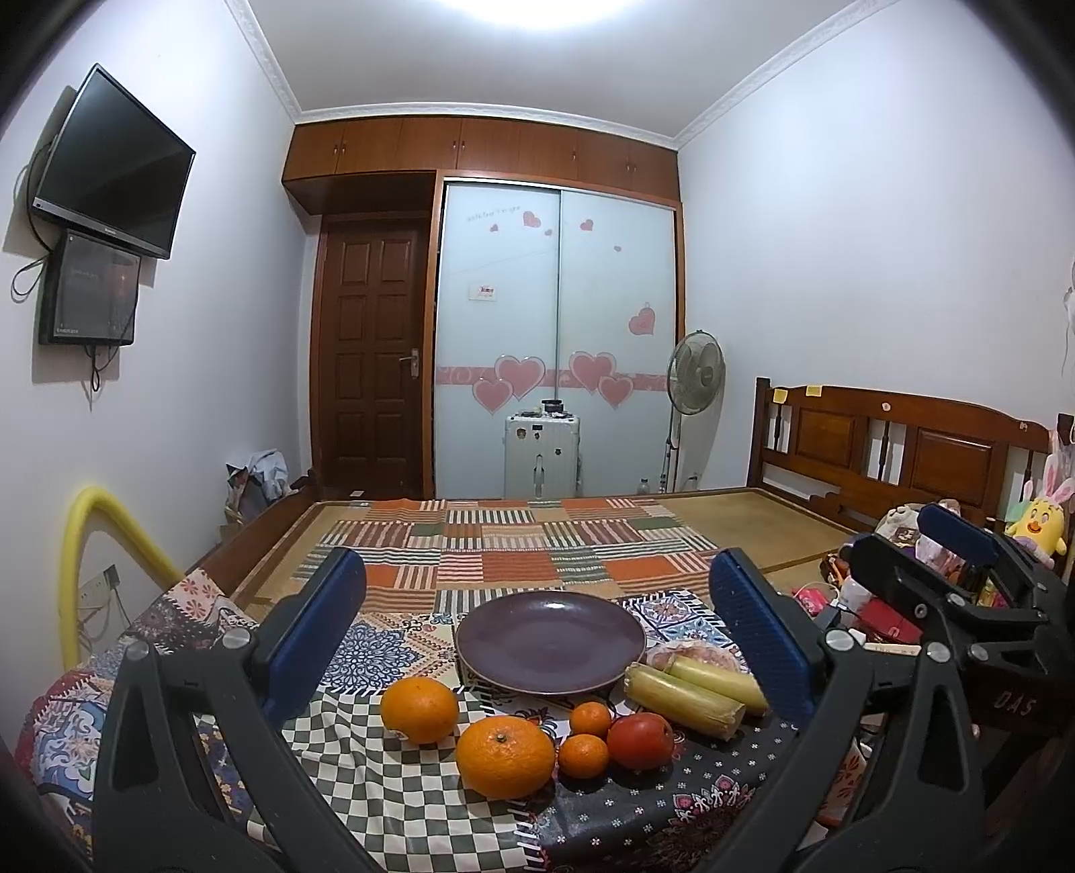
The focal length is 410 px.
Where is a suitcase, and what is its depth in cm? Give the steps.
Location: (541, 455)
Edges: (504, 456), (577, 456)
Apparent size = 577 − 504 = 73 px
Physical size ≈ 35.8 cm
Distance = focal length × physical size / apparent size = 410 × 35.8 / 73 = 201.1 cm
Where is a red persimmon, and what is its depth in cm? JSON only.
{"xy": [641, 741], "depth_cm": 22.2}
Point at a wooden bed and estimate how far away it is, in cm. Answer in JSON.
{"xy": [537, 537], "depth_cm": 120.8}
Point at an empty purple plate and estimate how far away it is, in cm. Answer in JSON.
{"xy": [549, 638], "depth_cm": 41.0}
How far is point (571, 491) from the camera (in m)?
2.05
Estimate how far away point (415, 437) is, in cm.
280.2
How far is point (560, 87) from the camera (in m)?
1.77
